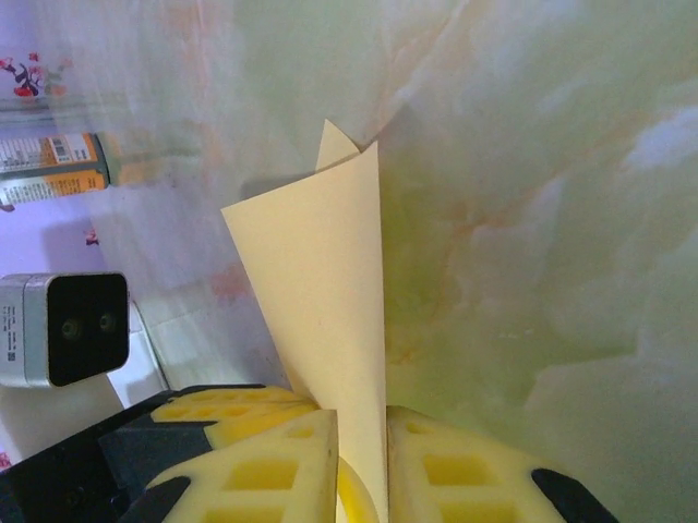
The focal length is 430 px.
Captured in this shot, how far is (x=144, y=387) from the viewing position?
465 millimetres

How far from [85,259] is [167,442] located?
69.7cm

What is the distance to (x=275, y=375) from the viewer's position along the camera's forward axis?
0.628ft

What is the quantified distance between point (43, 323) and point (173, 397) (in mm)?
61

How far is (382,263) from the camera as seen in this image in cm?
10.5

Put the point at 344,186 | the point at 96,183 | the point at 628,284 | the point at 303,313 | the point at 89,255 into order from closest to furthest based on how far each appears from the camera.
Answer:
the point at 628,284 → the point at 344,186 → the point at 303,313 → the point at 96,183 → the point at 89,255

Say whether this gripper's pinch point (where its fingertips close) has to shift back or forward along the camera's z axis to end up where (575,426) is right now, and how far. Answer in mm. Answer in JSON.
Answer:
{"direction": "back", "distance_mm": 17}

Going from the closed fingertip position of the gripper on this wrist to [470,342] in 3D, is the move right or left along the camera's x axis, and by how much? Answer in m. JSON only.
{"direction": "right", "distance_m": 0.023}

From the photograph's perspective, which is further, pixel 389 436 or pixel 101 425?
pixel 101 425

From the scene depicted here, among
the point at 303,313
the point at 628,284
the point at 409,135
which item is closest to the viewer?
the point at 628,284

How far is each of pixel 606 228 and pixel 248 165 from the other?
11.9 cm

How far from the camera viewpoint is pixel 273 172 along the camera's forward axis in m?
0.138

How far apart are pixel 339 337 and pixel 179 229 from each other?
0.162m

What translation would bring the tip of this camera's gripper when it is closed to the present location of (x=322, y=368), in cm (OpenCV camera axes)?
(-1.2, 0.0, 5.0)

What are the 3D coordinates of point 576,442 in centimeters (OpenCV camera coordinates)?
(4.1, 3.3, 7.6)

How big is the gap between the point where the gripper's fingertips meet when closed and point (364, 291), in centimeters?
3.4

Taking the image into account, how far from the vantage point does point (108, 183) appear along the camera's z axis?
39.8 centimetres

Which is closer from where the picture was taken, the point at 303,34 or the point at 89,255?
the point at 303,34

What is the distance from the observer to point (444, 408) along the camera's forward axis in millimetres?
103

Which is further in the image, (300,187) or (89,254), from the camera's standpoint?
(89,254)

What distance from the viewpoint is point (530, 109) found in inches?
2.58

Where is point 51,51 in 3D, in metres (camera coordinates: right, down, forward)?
(-0.326, -0.229, 0.456)

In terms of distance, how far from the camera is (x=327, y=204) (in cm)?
11.5

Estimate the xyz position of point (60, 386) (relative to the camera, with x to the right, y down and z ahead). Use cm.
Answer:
(-10.9, 4.7, 15.8)

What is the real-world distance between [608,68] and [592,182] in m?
0.015

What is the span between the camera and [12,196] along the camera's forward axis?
0.352 m

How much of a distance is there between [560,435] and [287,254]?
0.309 feet
